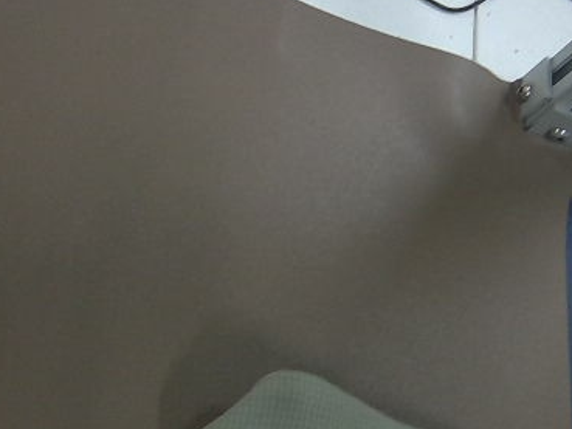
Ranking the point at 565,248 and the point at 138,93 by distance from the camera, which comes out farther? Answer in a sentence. Between the point at 565,248 and the point at 138,93, the one lying at greater depth is the point at 565,248.
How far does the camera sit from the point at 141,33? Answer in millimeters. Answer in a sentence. In camera coordinates, the point at 141,33 has a depth of 306 millimeters.
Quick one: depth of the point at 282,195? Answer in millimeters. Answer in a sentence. The point at 282,195 lies at roughly 298 millimeters from the camera.
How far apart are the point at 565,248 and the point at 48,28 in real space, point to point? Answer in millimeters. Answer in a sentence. In the real scene, the point at 565,248 and the point at 48,28 are separated by 253 millimeters, point to point.
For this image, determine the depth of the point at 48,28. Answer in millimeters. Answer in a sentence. The point at 48,28 has a depth from the camera of 290 millimeters.
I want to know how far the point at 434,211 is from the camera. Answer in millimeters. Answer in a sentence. From where the picture was taken, the point at 434,211 is about 325 millimeters away.
